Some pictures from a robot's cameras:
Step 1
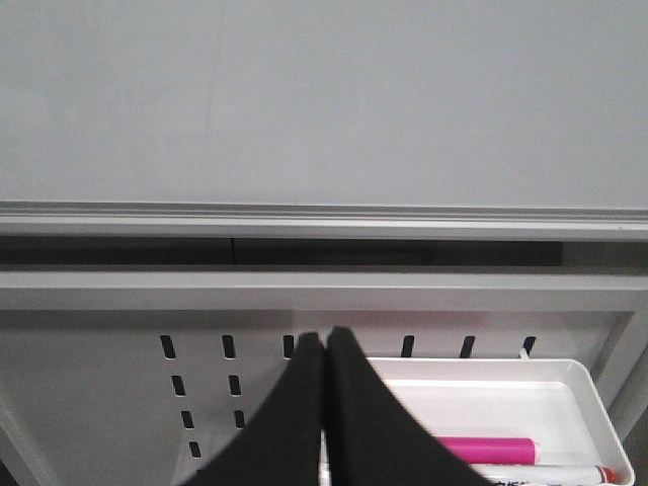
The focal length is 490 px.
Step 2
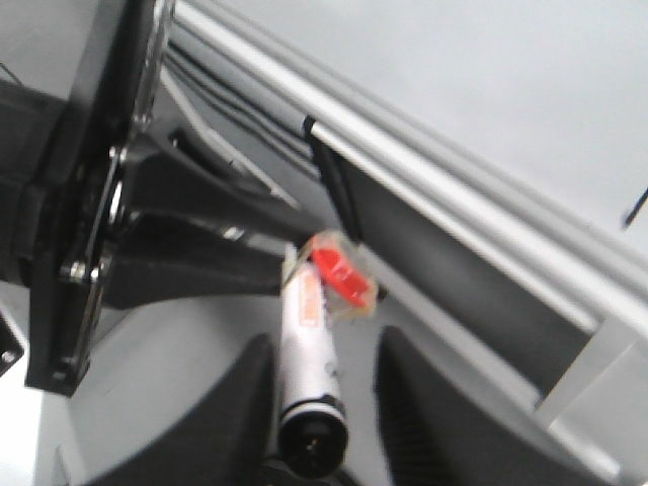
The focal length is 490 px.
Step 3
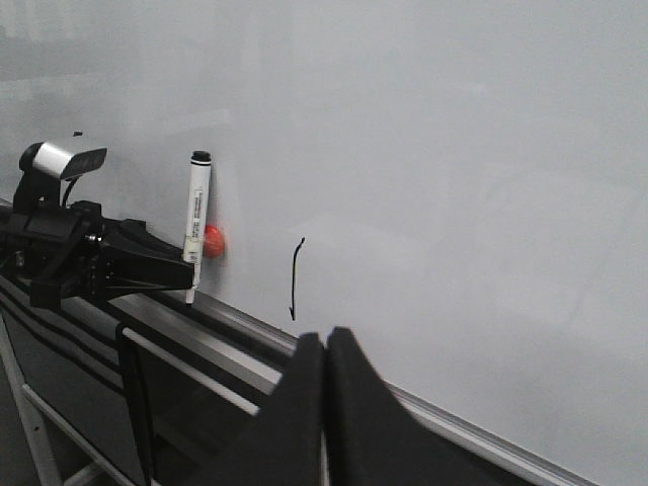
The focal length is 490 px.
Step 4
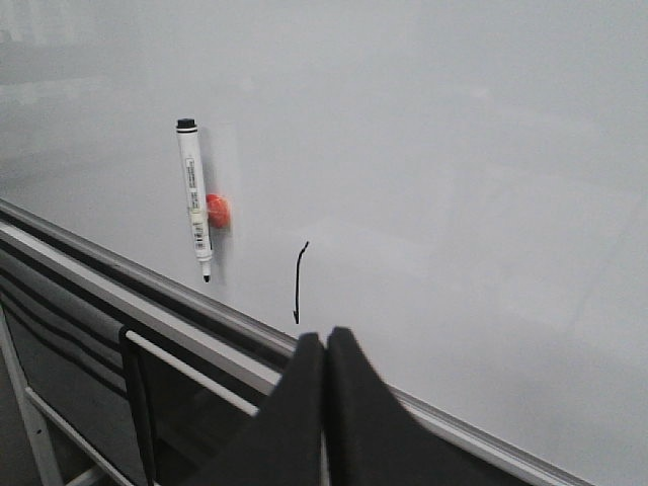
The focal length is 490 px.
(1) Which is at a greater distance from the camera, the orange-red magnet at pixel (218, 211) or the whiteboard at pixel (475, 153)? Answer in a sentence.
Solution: The orange-red magnet is deeper.
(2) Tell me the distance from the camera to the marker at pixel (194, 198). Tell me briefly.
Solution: About 39.6 centimetres from the camera.
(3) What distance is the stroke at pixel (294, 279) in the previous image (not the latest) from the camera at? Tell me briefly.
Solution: Estimated at 38.2 centimetres.
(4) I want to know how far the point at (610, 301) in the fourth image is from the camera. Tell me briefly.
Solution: 24.6 centimetres.
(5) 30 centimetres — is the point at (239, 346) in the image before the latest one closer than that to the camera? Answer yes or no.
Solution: no
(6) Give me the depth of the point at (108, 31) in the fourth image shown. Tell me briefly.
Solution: Looks like 43.4 centimetres.
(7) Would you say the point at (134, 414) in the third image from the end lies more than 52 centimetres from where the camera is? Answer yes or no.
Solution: yes
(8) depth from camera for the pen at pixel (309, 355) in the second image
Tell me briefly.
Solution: Roughly 11.4 centimetres from the viewpoint.
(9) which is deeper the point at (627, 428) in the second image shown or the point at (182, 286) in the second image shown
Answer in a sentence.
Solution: The point at (627, 428) in the second image shown is the more distant one.
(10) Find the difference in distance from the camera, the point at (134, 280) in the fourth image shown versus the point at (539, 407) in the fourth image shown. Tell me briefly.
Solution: 25.4 centimetres behind.
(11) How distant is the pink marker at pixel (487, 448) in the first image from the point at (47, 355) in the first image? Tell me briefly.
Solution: 28.6 centimetres or so.
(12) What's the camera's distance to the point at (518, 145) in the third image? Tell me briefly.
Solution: 24.7 centimetres.
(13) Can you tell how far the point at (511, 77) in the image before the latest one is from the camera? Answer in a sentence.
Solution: I'd say 23.8 centimetres.
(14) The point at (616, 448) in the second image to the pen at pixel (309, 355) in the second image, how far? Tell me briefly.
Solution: About 52.3 centimetres apart.
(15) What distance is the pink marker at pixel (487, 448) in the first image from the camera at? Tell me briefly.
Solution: Around 30.1 centimetres.
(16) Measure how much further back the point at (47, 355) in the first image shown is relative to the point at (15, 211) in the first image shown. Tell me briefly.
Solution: 7.6 centimetres farther.
